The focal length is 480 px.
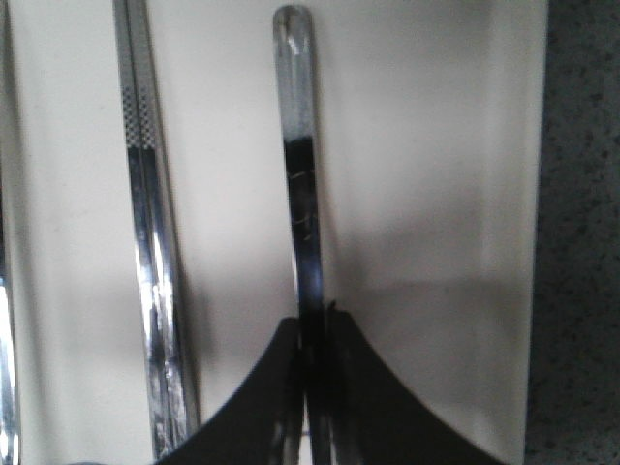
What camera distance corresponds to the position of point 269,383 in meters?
0.083

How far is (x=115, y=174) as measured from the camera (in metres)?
0.128

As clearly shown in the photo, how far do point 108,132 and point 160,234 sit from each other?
0.030m

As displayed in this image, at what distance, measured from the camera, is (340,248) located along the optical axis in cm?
12.5

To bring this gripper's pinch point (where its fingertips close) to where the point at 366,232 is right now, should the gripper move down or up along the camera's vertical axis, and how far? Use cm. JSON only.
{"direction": "up", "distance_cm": 2.9}

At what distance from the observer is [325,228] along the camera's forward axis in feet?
0.408

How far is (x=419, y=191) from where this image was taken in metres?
0.121

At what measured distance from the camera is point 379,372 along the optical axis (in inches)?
3.35

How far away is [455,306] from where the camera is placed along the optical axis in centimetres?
12.3

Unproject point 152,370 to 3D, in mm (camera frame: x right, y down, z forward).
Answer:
(-42, 41, 132)

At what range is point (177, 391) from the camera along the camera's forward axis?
13.2cm

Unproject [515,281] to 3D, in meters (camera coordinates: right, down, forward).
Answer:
(0.052, 0.015, 0.119)

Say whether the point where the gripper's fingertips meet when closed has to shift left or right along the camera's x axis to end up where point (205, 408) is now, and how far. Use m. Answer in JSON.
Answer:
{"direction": "left", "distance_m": 0.031}

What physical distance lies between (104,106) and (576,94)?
0.119 meters

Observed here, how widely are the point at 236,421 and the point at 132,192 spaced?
0.074 metres

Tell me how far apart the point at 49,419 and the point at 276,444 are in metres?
0.102

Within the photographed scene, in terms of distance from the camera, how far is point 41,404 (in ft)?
0.451

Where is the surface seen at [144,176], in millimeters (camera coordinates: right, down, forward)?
(-42, -12, 125)

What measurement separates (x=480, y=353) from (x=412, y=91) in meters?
0.068

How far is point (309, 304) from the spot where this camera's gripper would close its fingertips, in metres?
0.012

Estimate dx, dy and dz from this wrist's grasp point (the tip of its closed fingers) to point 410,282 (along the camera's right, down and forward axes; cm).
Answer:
(2.4, -1.6, 0.7)
